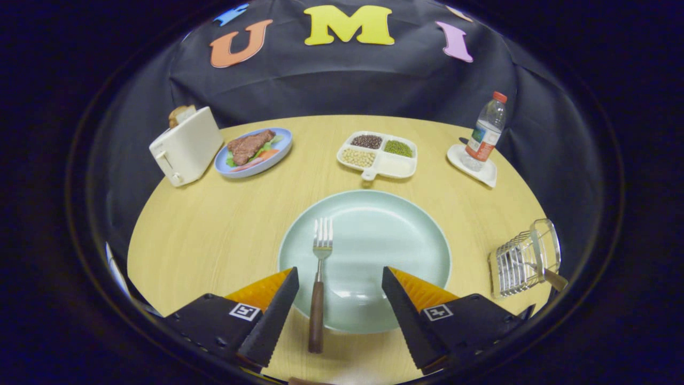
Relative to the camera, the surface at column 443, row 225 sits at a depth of 23.3 centimetres.
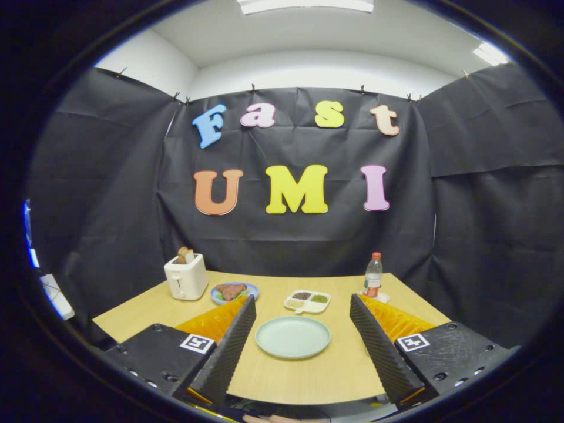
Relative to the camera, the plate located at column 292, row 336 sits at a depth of 41.4 centimetres.
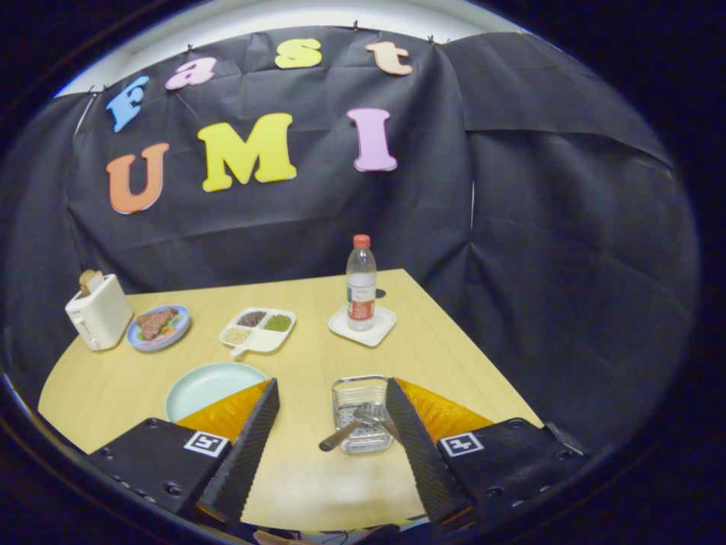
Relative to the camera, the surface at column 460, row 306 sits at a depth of 110.7 centimetres.
